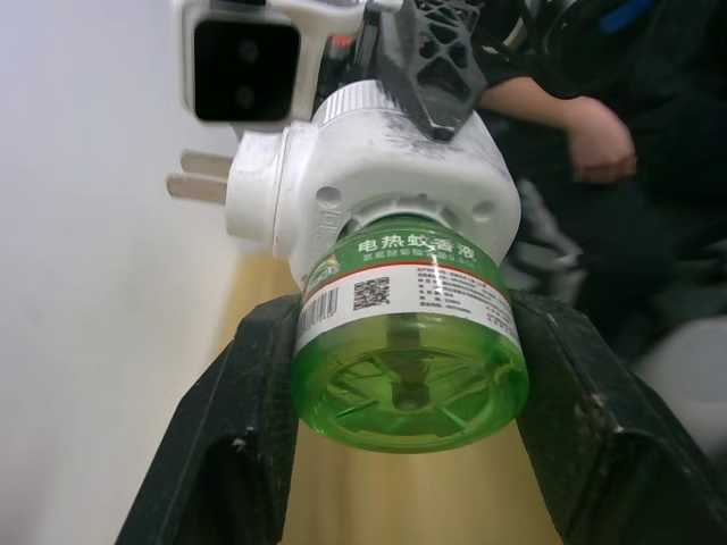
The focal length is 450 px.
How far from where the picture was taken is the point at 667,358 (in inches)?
14.00

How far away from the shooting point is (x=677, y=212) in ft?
2.883

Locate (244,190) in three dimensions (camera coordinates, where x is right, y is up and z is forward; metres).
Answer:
(-0.030, 0.021, 0.113)

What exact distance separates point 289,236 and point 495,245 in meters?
0.053

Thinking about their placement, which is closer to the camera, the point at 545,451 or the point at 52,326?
the point at 545,451

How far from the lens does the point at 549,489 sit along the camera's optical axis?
71 millimetres

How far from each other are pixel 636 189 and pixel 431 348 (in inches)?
37.69

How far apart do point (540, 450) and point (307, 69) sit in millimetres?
149

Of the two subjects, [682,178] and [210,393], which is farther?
[682,178]

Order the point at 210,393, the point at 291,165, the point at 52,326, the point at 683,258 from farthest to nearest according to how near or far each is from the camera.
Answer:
the point at 683,258 → the point at 52,326 → the point at 291,165 → the point at 210,393

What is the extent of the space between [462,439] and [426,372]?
23 mm

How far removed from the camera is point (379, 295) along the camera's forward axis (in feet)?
0.235

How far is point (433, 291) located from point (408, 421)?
28 mm

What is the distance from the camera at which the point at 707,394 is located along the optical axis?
319 mm

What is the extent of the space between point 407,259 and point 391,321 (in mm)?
12

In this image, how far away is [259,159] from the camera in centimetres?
11.9

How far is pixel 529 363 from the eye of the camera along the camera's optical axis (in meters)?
0.078

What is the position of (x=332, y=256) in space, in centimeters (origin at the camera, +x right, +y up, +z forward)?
(-0.6, 0.3, 8.5)

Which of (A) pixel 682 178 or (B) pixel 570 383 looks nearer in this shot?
(B) pixel 570 383

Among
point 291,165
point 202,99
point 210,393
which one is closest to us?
point 210,393

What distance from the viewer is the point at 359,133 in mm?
104

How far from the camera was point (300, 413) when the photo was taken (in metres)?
0.081

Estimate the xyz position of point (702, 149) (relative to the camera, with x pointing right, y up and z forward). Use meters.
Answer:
(0.641, 0.232, 0.841)
